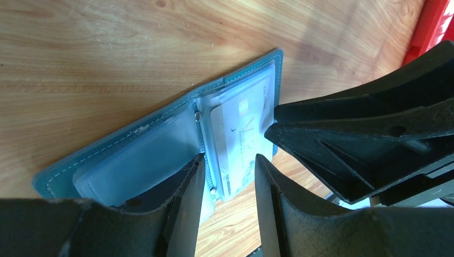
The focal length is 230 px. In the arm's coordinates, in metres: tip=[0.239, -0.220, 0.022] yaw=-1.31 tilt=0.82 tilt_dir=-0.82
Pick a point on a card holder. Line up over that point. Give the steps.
Card holder: at (214, 122)
Spot straight below the gripper: (222, 153)
Offset right in the image ≈ -0.006 m
Offset up in the image ≈ 0.025 m
Image right, in the arm's axes = (cos(yaw), sin(yaw)) = (cos(-1.31), sin(-1.31)) = (0.258, -0.966)
Image up, in the arm's axes = (-sin(yaw), cos(yaw)) = (0.966, 0.258)
Move = offset right × image right + offset up × image up = -0.006 × (0.258, -0.966) + 0.025 × (0.966, 0.258) = (0.023, 0.012) m
Goal = tip + move = (0.239, -0.220) + (0.023, 0.012) = (0.262, -0.208) m
Distance to move = √(0.023² + 0.012²) = 0.026 m
Lined up before the move (within 0.02 m)? 0.026 ≥ 0.02, so no
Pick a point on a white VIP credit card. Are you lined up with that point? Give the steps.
White VIP credit card: at (243, 116)
Spot straight below the gripper: (222, 153)
Offset right in the image ≈ 0.019 m
Offset up in the image ≈ 0.021 m
Image right, in the arm's axes = (cos(yaw), sin(yaw)) = (cos(-1.31), sin(-1.31)) = (0.258, -0.966)
Image up, in the arm's axes = (-sin(yaw), cos(yaw)) = (0.966, 0.258)
Move = offset right × image right + offset up × image up = 0.019 × (0.258, -0.966) + 0.021 × (0.966, 0.258) = (0.025, -0.013) m
Goal = tip + move = (0.239, -0.220) + (0.025, -0.013) = (0.264, -0.233) m
Distance to move = √(0.025² + (-0.013)²) = 0.028 m
Lined up (within 0.02 m)? 0.028 ≥ 0.02, so no
